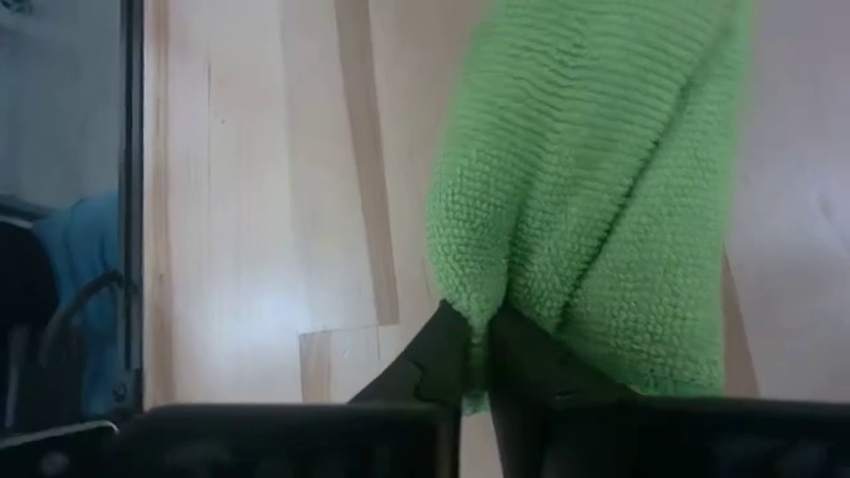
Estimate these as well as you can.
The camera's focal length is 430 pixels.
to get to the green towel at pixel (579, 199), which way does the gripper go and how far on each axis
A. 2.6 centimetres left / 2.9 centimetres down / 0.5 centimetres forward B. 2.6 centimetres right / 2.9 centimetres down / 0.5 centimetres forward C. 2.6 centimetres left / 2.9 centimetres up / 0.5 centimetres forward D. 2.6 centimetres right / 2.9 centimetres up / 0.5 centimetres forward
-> D
